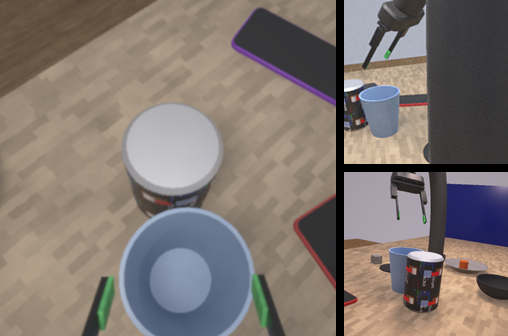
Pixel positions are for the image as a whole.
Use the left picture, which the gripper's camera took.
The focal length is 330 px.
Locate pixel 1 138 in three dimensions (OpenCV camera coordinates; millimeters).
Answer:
(-172, -31, 358)

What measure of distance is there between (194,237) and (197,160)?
0.080 m

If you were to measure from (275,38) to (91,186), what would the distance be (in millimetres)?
283

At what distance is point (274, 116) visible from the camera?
0.373 metres

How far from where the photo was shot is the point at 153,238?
258 millimetres

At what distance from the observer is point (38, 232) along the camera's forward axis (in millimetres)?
323

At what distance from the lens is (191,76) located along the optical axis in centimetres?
39.0

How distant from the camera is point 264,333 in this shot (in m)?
0.293

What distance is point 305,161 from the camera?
353mm

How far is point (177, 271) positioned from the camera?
0.308m

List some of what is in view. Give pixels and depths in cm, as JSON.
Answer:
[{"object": "cup", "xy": [186, 278], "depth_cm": 30.6}, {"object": "can", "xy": [171, 157], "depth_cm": 23.4}]

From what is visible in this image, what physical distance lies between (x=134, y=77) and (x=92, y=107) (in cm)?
6.0

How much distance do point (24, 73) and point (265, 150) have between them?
139.5cm

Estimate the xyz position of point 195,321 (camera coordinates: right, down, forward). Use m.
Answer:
(0.021, 0.120, 0.257)

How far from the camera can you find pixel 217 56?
40.1 cm
